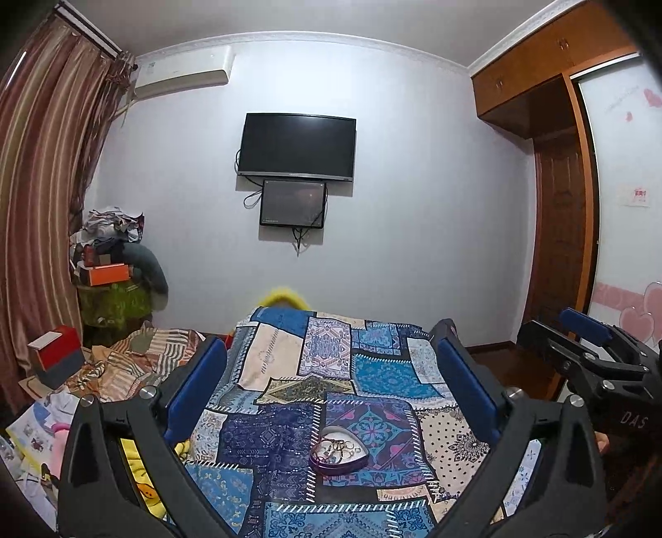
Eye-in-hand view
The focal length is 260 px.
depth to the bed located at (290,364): 0.8 metres.
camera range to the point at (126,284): 1.2 metres.
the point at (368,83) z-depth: 1.5 metres.
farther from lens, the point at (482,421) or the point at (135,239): The point at (135,239).
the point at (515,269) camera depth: 1.9 metres.
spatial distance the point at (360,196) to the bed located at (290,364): 1.2 metres.
